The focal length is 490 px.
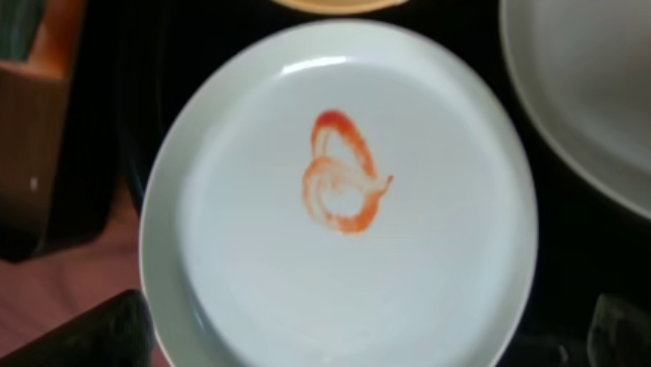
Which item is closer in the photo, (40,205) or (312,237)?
(312,237)

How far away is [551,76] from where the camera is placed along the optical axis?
0.629 feet

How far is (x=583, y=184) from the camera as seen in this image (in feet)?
0.629

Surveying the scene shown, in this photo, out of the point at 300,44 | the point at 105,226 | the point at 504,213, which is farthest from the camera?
the point at 105,226

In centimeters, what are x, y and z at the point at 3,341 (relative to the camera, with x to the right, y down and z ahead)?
(-21.9, 10.7, 35.8)

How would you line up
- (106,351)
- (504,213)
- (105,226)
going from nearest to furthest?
1. (106,351)
2. (504,213)
3. (105,226)

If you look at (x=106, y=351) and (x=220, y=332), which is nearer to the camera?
(x=106, y=351)

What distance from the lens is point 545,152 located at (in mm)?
198

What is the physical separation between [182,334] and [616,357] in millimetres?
202

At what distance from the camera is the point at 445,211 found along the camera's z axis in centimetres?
20.9

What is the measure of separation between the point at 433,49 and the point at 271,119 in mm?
89

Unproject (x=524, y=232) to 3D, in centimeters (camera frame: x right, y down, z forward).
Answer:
(7.8, 1.9, 18.7)

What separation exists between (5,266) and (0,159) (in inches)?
2.92

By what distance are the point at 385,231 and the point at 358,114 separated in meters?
0.056

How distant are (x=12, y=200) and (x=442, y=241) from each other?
301 mm

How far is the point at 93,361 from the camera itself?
8.0 cm

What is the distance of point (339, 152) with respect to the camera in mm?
234

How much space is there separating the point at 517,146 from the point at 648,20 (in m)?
0.070

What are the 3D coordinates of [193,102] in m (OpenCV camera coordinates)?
(-0.066, -0.041, 0.253)

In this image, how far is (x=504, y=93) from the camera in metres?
0.205

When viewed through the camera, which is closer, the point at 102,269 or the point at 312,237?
the point at 312,237

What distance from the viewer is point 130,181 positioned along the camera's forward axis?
284 millimetres

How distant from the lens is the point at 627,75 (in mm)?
179
